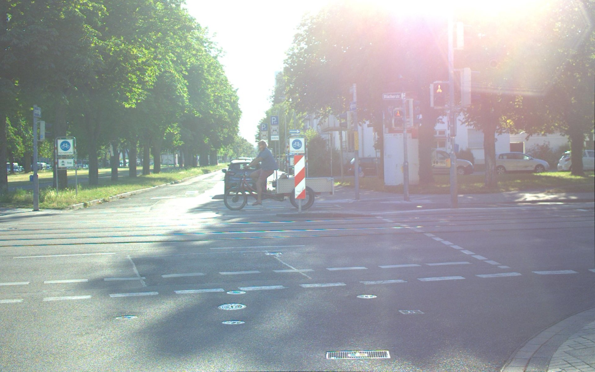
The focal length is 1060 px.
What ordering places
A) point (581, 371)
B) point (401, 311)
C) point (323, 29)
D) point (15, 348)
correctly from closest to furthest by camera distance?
1. point (581, 371)
2. point (15, 348)
3. point (401, 311)
4. point (323, 29)

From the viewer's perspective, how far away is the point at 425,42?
36777mm

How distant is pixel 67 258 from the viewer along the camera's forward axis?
15.5 m

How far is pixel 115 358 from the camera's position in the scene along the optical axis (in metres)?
8.22

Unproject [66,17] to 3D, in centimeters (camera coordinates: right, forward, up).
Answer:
(-812, 3760, 578)

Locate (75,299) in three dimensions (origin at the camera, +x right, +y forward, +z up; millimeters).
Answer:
(-2367, 11435, -1253)

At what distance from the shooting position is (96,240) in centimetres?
1835

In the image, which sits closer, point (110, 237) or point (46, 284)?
point (46, 284)

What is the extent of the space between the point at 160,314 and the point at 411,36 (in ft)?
94.3

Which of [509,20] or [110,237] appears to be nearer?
[110,237]

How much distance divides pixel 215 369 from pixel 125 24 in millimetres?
39461

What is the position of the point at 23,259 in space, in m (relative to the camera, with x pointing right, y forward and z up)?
(-3.97, 15.51, -1.11)

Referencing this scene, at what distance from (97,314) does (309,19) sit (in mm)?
48645

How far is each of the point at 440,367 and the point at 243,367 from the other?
4.76 feet

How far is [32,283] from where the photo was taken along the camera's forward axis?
12.8 m

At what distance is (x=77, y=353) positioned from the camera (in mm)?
8470

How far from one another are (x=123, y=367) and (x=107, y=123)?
5401 cm

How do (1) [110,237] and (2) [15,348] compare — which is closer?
(2) [15,348]

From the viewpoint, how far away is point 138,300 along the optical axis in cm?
1117

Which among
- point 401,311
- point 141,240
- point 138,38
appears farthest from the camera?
point 138,38

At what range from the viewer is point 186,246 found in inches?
661

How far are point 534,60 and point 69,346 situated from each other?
26.1 metres

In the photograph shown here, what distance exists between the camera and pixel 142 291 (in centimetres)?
1191
